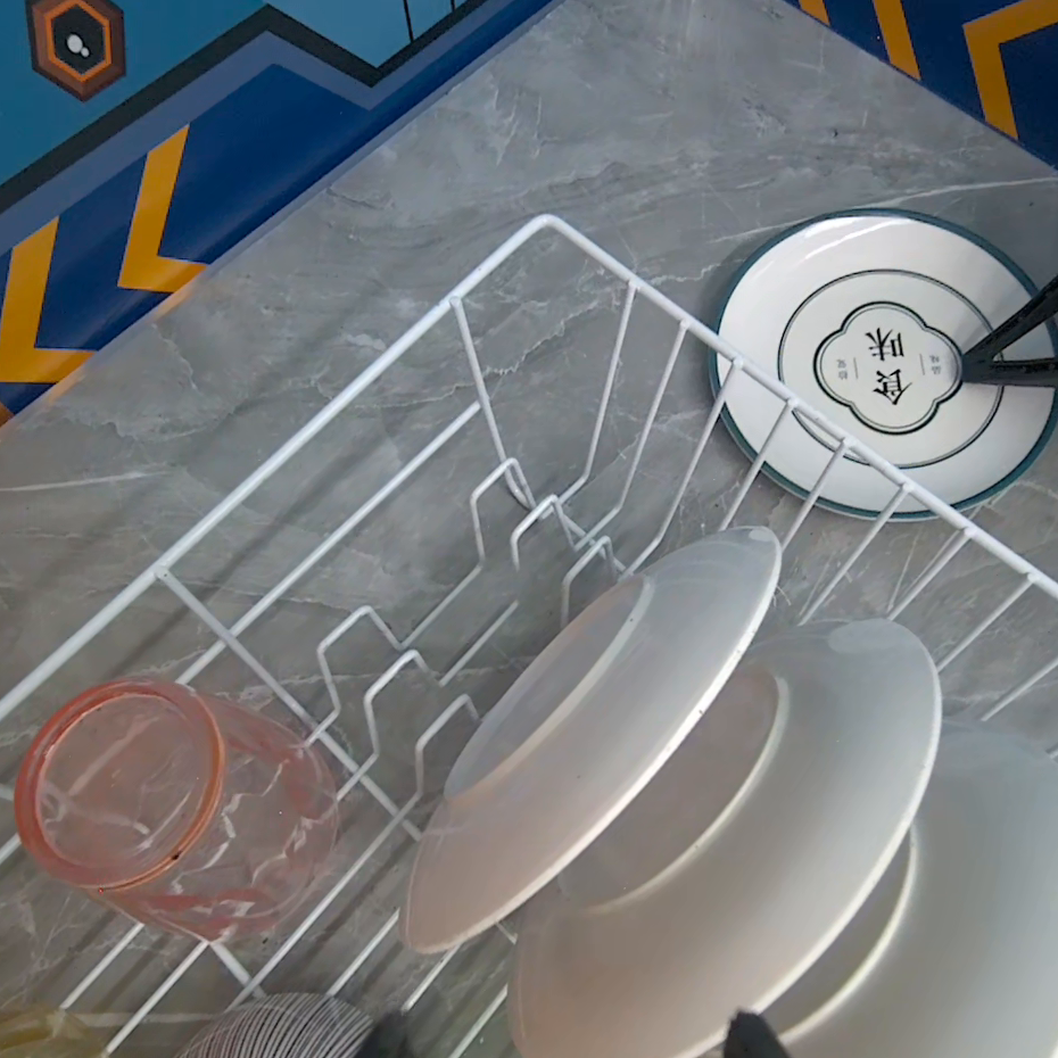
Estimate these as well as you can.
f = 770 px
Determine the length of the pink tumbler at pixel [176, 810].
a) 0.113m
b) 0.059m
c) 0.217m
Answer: a
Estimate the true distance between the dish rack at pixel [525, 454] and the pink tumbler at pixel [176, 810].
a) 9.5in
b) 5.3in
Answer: a
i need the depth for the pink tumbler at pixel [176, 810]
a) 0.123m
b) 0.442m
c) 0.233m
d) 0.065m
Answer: c
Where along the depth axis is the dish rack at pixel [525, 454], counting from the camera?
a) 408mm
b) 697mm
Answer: a
